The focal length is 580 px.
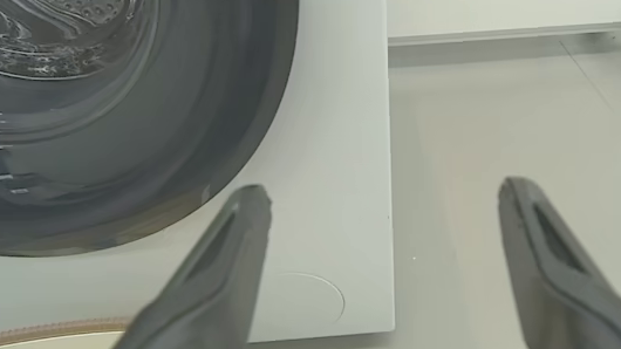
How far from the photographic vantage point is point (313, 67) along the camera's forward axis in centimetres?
44.2

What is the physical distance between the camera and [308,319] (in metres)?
0.631

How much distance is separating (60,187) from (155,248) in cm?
11.4

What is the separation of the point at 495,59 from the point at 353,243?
29.65 inches

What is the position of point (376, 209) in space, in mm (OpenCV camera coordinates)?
(60, 32, 532)

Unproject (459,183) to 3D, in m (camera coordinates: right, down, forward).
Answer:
(0.225, 0.015, 0.868)

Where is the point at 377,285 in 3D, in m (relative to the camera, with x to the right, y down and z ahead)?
(0.069, 0.112, 0.599)

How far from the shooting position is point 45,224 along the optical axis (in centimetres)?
49.7

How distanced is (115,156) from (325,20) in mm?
192

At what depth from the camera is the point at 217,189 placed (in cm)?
47.0

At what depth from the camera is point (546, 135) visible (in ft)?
3.090

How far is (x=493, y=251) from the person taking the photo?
75.5cm

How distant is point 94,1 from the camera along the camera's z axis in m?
0.460

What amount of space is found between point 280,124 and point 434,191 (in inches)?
17.44

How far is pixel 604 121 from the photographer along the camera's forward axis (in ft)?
3.118

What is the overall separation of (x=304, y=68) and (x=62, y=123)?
0.659 feet

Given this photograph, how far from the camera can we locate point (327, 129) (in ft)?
1.570

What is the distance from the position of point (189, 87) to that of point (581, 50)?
100.0 cm
